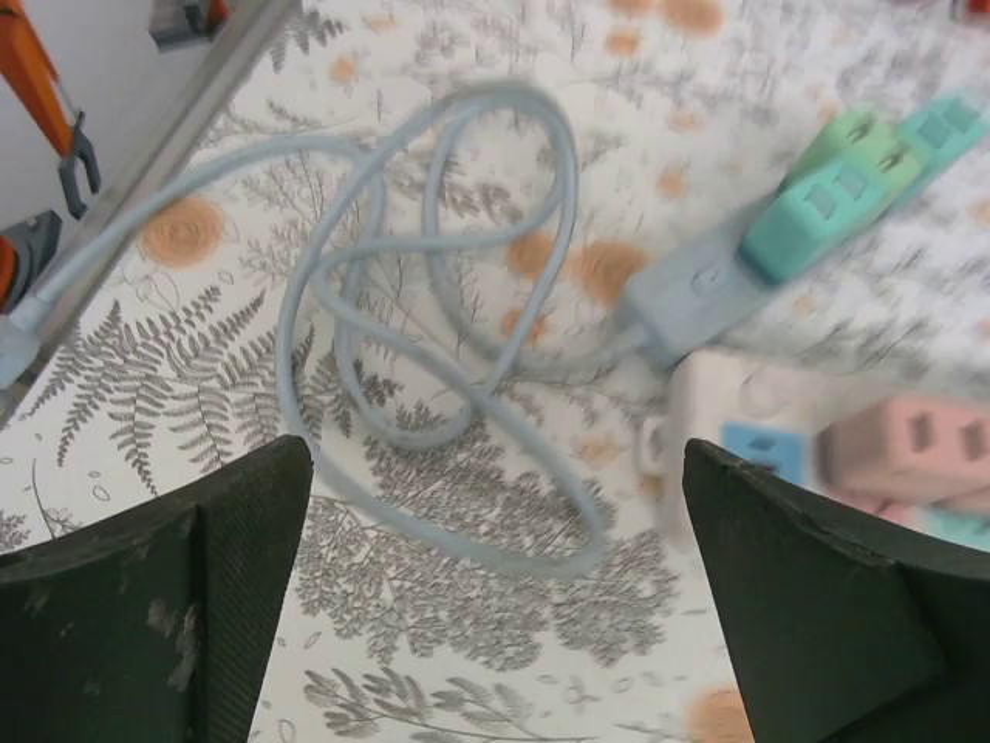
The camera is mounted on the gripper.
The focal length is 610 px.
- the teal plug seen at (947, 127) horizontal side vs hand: Right.
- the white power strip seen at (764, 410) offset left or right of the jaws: Right by 4.4 inches.
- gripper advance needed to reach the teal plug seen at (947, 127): 6.6 inches.
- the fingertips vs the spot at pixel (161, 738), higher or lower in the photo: Higher.
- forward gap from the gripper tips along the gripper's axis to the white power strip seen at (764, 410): 2.7 inches.
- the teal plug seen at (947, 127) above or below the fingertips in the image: Above.
